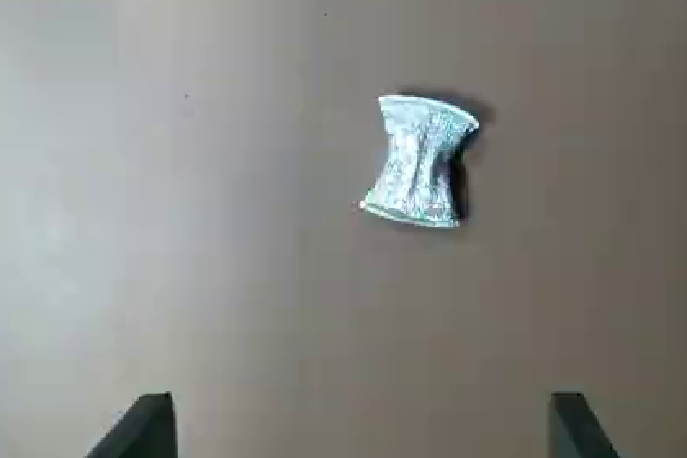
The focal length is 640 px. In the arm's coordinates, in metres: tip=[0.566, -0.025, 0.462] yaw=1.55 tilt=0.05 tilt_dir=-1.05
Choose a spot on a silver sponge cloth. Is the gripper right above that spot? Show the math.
Silver sponge cloth: at (417, 159)
Where the gripper would land: (414, 170)
Gap right in the image ≈ 0.003 m
Gap up in the image ≈ 0.010 m
Image right, in the arm's axes = (cos(yaw), sin(yaw)) = (cos(1.55), sin(1.55)) = (0.021, 1.000)
Image up, in the arm's axes = (-sin(yaw), cos(yaw)) = (-1.000, 0.021)
Move = gap right × image right + gap up × image up = 0.003 × (0.021, 1.000) + 0.010 × (-1.000, 0.021) = (-0.010, 0.003) m
Target = tip + move = (0.566, -0.025) + (-0.010, 0.003) = (0.556, -0.022) m
Distance to move = √((-0.010)² + 0.003²) = 0.010 m
Lined up (within 0.02 m)? 0.010 < 0.02, so yes
